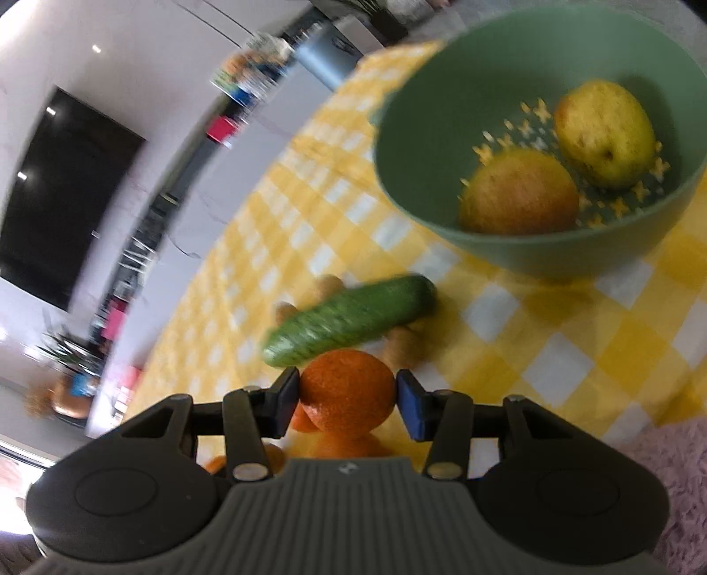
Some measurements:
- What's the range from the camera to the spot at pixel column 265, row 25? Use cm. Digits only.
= 130.3
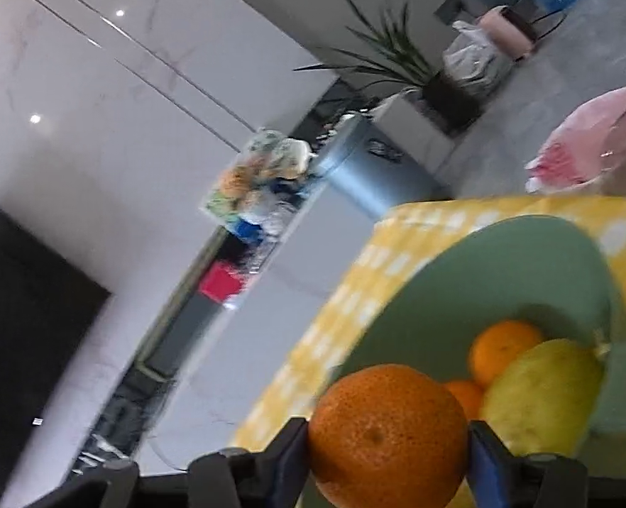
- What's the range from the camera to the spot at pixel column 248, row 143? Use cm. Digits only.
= 199.7
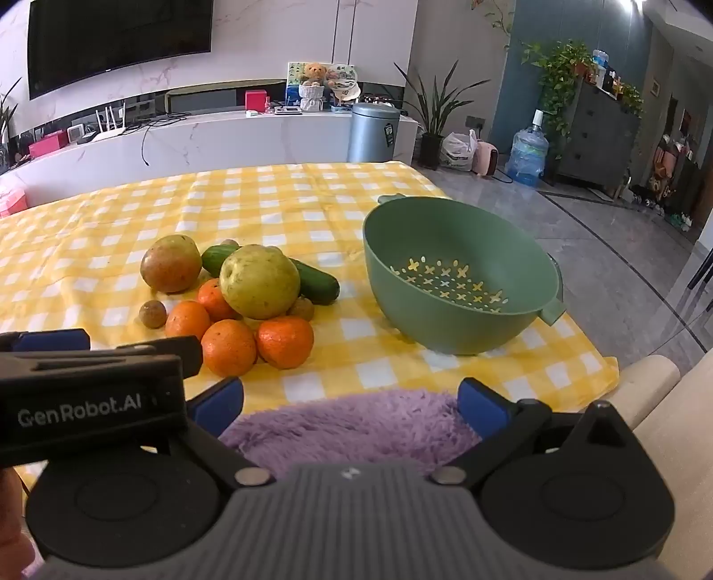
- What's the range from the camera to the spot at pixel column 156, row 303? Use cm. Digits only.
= 27.4
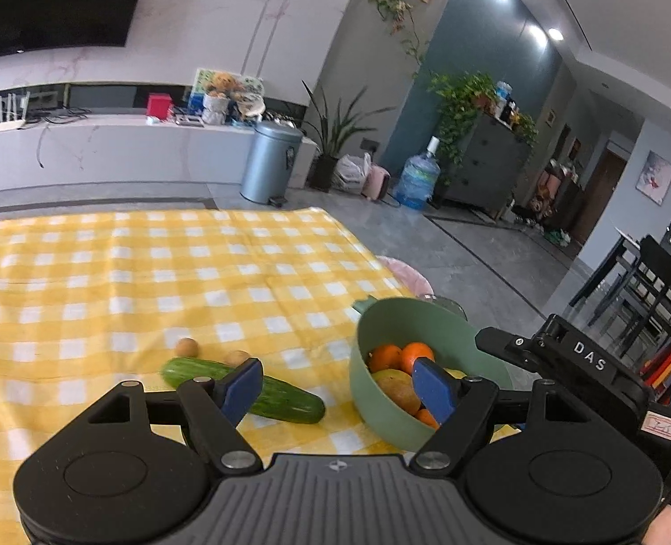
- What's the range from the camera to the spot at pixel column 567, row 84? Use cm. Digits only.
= 300.1
